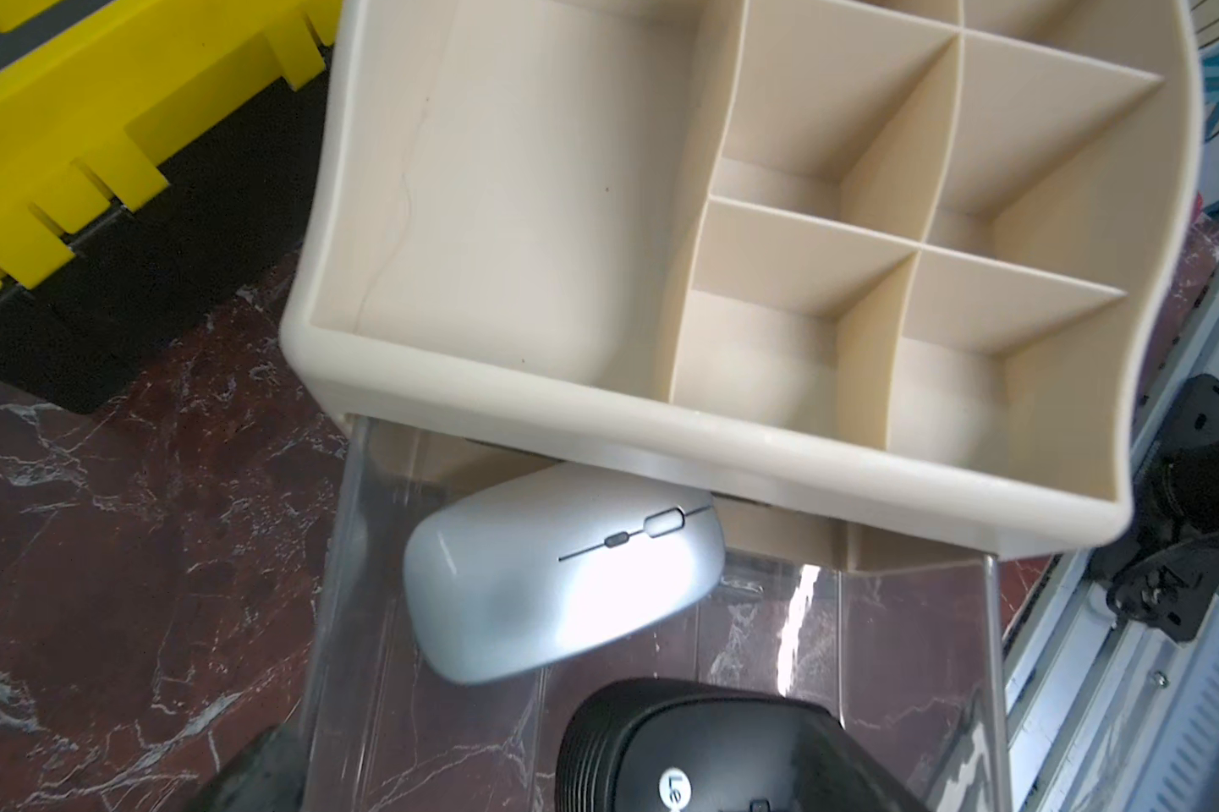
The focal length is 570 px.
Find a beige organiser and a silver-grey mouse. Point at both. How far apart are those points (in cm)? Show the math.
Beige organiser: at (527, 180), depth ≈ 17.3 cm
Silver-grey mouse: at (555, 586), depth ≈ 18.0 cm
Offset across the image ≈ 11.8 cm
Depth offset = 18.0 - 17.3 = 0.7 cm
Straight-line distance = √(offset across the image² + depth offset²) = √(11.8² + 0.7²) = 11.8 cm
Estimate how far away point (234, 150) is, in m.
0.306
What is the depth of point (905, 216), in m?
0.147
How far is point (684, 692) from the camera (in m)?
0.178
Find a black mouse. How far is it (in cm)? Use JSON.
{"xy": [694, 798], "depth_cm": 16.4}
